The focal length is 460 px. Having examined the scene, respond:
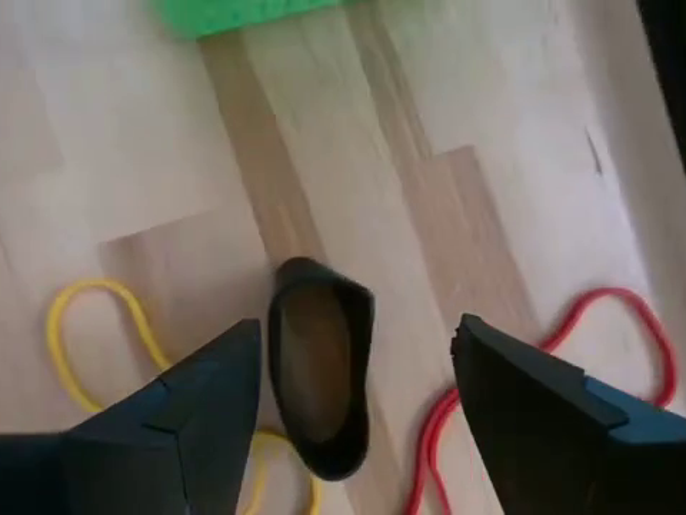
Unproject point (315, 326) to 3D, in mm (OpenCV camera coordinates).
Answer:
(-8, 20, 135)

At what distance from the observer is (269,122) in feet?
0.429

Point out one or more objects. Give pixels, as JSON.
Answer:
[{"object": "black band", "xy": [320, 364]}, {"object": "yellow band", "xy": [97, 336]}, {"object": "red band", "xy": [569, 356]}]

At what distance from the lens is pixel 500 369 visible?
8.3cm

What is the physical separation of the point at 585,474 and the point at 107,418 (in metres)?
0.063

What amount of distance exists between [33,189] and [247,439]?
87 millimetres

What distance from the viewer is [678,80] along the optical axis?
6.07 inches

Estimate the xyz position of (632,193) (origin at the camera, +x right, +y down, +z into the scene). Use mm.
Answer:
(95, -21, 156)

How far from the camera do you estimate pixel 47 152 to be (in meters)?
0.119

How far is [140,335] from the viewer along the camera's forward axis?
0.124 metres

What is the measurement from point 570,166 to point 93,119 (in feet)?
0.469

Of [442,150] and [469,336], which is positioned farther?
[442,150]

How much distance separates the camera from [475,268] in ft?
0.475

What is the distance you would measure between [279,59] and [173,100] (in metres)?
0.032

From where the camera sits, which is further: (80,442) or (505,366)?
(505,366)

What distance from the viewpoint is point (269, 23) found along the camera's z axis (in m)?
0.130

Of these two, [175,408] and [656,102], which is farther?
[656,102]

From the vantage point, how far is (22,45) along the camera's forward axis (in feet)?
0.384
